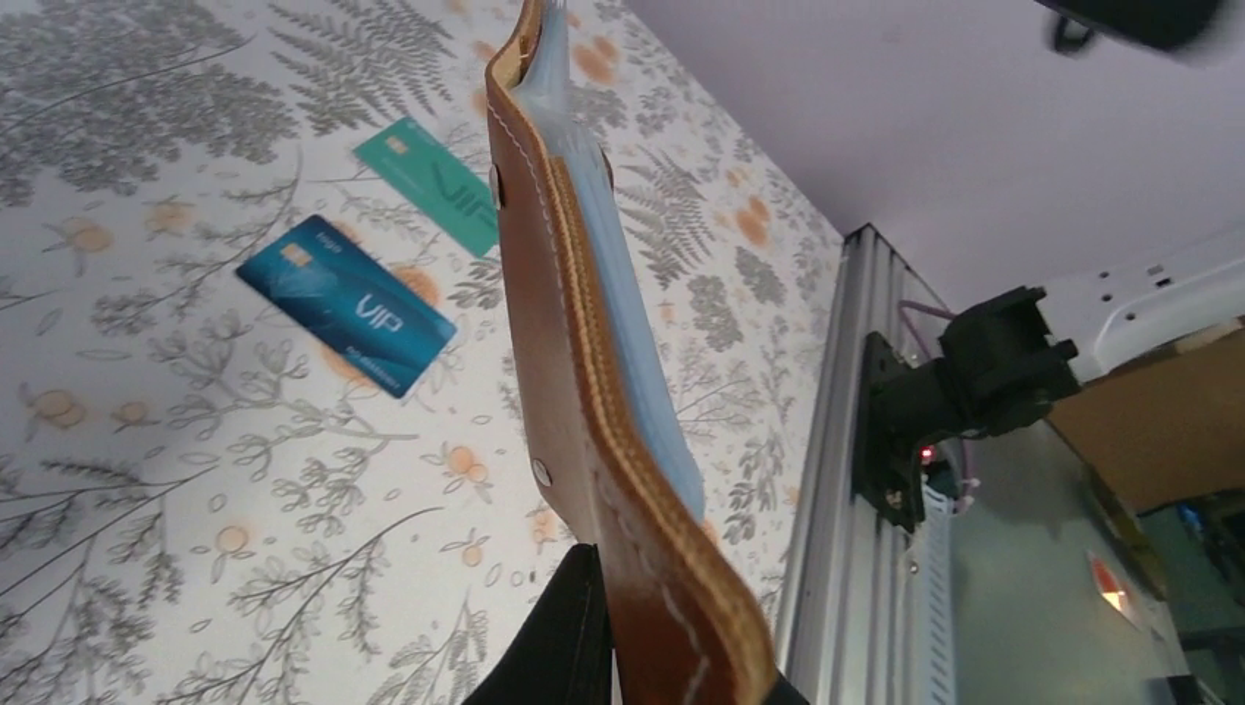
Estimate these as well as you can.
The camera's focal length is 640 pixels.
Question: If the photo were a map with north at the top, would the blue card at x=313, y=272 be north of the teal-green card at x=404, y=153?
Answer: no

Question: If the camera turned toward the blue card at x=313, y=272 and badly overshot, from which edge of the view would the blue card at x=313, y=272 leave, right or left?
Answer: right

